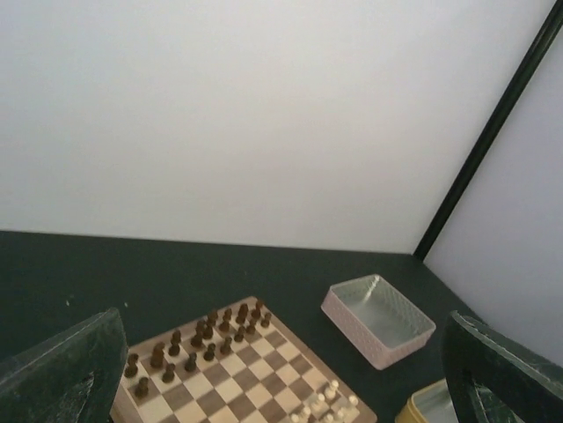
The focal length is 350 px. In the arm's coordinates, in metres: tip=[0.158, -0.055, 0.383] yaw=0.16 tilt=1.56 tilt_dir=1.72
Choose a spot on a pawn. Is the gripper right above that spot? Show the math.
Pawn: pixel (169, 374)
Going straight down, the gripper lands: below the picture
Gap right in the picture ≈ -0.050 m
Gap up in the picture ≈ 0.237 m
Picture right, in the arm's axes = (cos(yaw), sin(yaw)) = (cos(0.16), sin(0.16)) = (0.987, 0.159)
Picture up, in the arm's axes = (-sin(yaw), cos(yaw)) = (-0.159, 0.987)
Move = gap right × picture right + gap up × picture up = -0.050 × (0.987, 0.159) + 0.237 × (-0.159, 0.987) = (-0.087, 0.226) m
New position = tip + move = (0.158, -0.055) + (-0.087, 0.226) = (0.071, 0.171) m
Length of the move = √((-0.087)² + 0.226²) = 0.242 m
Lined up (within 0.02 m)? 0.242 ≥ 0.02, so no
